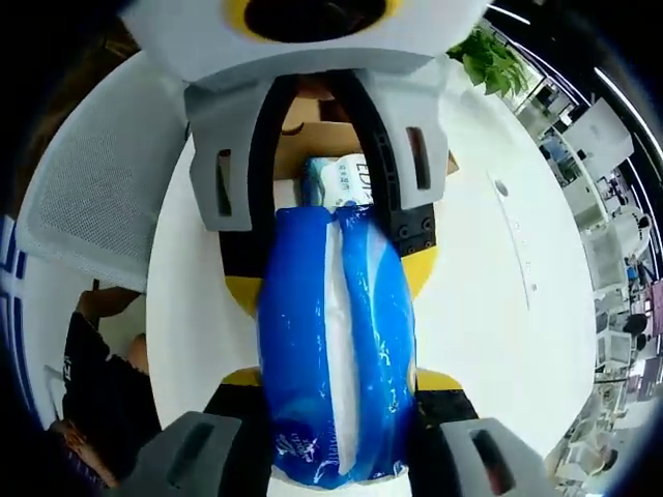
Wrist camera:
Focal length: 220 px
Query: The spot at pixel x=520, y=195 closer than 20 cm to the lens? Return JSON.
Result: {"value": false}
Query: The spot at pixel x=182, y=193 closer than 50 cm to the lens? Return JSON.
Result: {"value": true}
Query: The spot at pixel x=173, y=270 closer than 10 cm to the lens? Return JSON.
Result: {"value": false}
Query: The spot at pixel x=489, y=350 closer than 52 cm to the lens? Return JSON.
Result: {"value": true}
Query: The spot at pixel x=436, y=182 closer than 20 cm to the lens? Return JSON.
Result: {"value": true}
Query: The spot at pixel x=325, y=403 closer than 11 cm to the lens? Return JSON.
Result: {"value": true}
